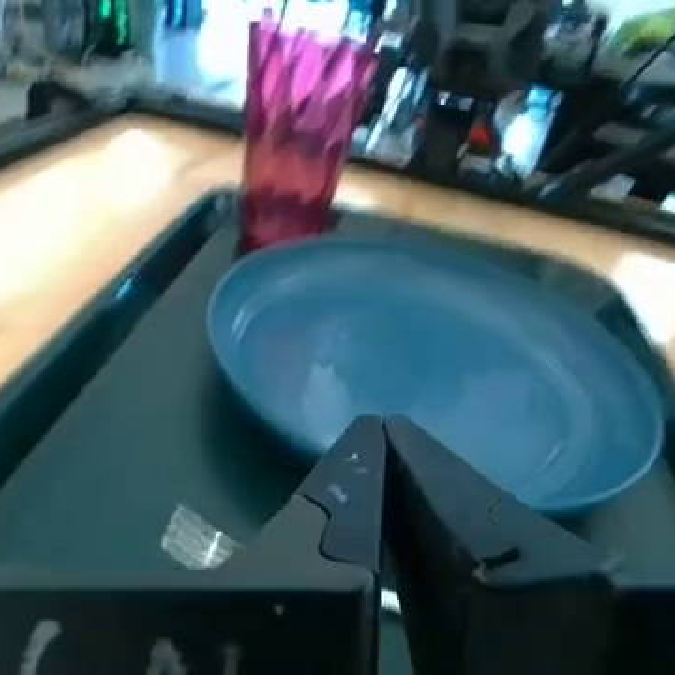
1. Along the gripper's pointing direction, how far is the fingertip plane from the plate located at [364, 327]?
291 millimeters
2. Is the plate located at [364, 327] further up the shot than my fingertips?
yes
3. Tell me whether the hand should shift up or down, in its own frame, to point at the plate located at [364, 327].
down
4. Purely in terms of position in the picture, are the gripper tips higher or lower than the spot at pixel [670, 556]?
higher
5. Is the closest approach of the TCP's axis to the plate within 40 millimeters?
no
